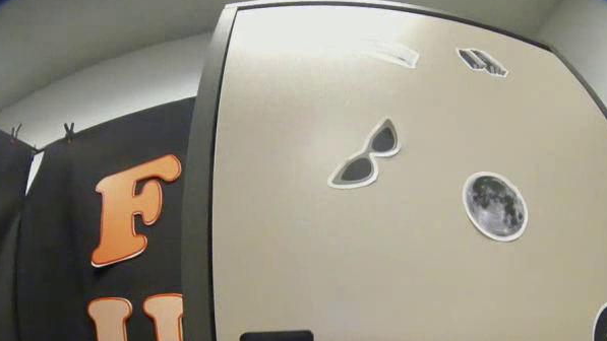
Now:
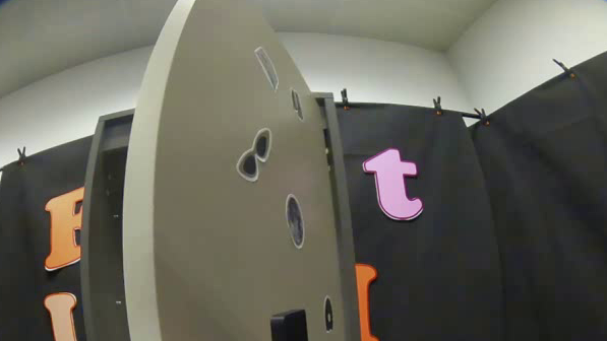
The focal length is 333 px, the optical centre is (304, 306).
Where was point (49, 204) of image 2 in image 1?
[101, 184]
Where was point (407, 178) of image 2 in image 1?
hidden
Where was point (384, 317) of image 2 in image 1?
hidden
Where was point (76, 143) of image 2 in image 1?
[137, 122]
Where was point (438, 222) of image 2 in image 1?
hidden
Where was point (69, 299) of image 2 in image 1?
[122, 306]
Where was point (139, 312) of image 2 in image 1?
moved
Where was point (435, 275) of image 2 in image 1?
hidden
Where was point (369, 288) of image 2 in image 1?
hidden
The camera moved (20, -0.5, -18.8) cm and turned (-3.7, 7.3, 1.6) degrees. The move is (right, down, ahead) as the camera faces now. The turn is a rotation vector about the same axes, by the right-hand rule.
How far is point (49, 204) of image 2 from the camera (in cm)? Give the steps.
Same point in image 1: (101, 184)
Lens distortion: too large to triangulate
Estimated depth ≈ 83.7 cm
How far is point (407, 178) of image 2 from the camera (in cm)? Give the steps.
Same point in image 1: hidden, so can't triangulate
Estimated depth ≈ 95.0 cm
